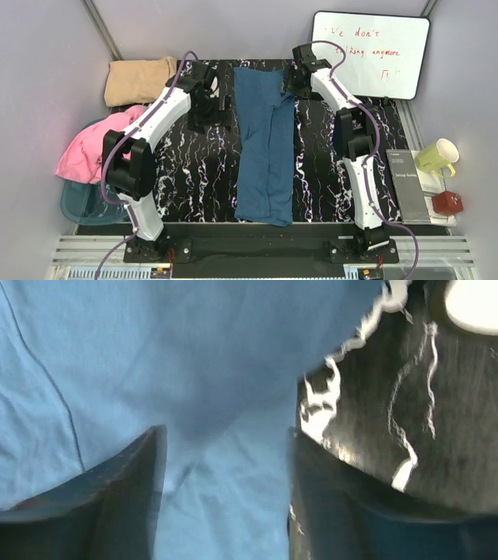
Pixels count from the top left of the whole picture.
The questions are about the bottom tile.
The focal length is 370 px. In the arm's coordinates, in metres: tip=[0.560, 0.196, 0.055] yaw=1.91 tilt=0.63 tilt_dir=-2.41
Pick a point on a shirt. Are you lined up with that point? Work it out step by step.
Shirt: at (159, 300)
Spot straight below the gripper: (245, 406)
Gap right in the image ≈ -0.042 m
Gap up in the image ≈ 0.051 m
Image right, in the arm's axes = (cos(yaw), sin(yaw)) = (cos(1.91), sin(1.91)) = (-0.333, 0.943)
Image up, in the arm's axes = (-sin(yaw), cos(yaw)) = (-0.943, -0.333)
Move = gap right × image right + gap up × image up = -0.042 × (-0.333, 0.943) + 0.051 × (-0.943, -0.333) = (-0.034, -0.057) m
Target = tip + move = (0.560, 0.196) + (-0.034, -0.057) = (0.526, 0.139) m
Distance to move = √((-0.034)² + (-0.057)²) = 0.066 m
Lined up (within 0.02 m)? 0.066 ≥ 0.02, so no
